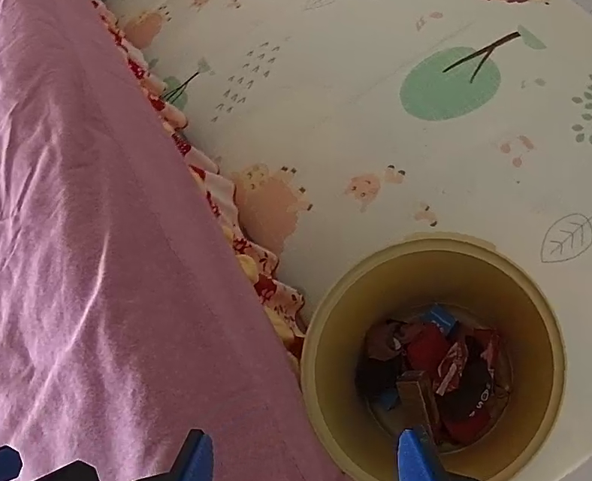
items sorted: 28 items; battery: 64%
Question: What's the distance from my viewpoint to the bin at <548, 344>? Answer in inches.
Answer: 16.5 inches.

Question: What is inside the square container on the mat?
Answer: The container is round rather than square, and it holds several small items and wrappers.

Question: I'd like the distance from the camera to point <5, 452>. Answer in inches.
Answer: 7.6 inches.

Question: Estimate how far from the lens point <387, 317> is. Answer in inches.
Answer: 26.4 inches.

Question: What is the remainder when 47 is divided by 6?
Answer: 5

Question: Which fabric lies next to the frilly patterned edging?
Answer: The plain pinkish-purple fabric

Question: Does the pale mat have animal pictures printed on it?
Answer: Yes, the mat has animal pictures on it.

Question: What distance separates point <387, 317> from the bin at <548, 344>? Answer in inches.
Answer: 11.1 inches.

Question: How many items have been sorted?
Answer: 28 items

